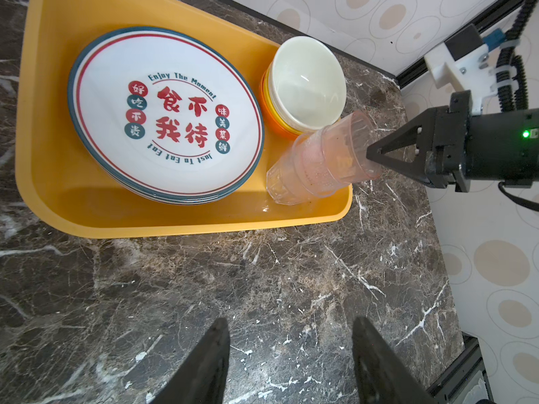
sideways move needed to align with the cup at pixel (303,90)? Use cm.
Right by 2.6 cm.
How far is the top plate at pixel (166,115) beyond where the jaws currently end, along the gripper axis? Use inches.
Approx. 8.8 in.
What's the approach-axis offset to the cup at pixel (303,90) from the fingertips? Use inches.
Approx. 12.9 in.
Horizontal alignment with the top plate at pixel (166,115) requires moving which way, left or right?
Left.
